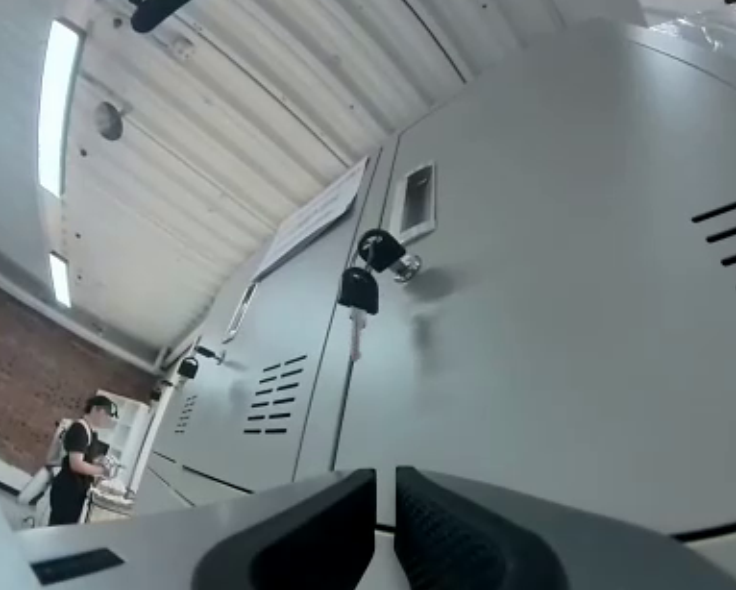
Can you tell me whether the spot at pixel (527, 421) or the spot at pixel (306, 206) is closer to the camera?
Answer:
The spot at pixel (527, 421).
Does the camera see the spot at pixel (423, 116) from a shorter distance than the spot at pixel (137, 335)? Yes or no?
Answer:
Yes.
Estimate depth: the spot at pixel (608, 93).
Answer:
Roughly 0.134 m.
please estimate depth for the spot at pixel (502, 417)
Answer:
Roughly 0.085 m.
From the camera, how far is the spot at pixel (460, 79)?
Answer:
Roughly 1.115 m.
Tell me how far it is between the spot at pixel (423, 116) and the spot at pixel (137, 335).
Answer:
Roughly 4.829 m.
